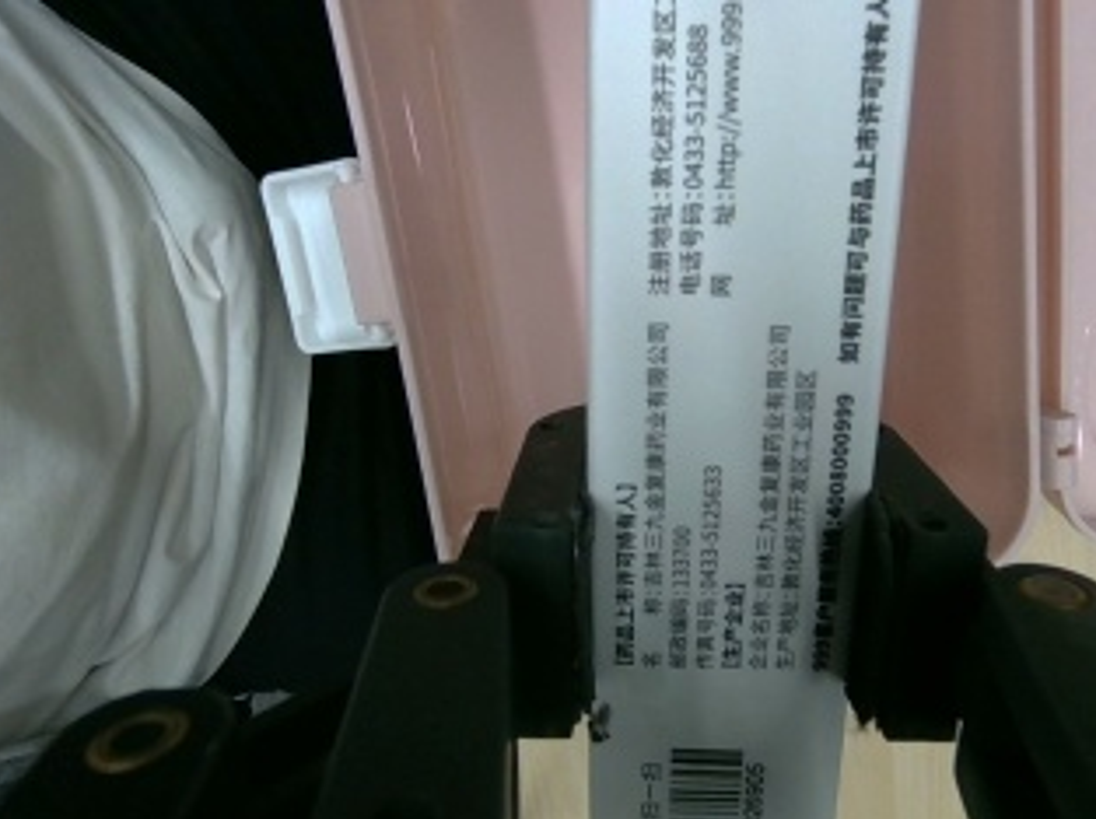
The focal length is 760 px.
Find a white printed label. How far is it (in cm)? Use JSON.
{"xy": [747, 92], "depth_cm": 6.0}
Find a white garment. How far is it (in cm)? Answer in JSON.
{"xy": [103, 365], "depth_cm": 29.5}
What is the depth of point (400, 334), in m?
0.178
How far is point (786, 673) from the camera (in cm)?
7.5
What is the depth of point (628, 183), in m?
0.063
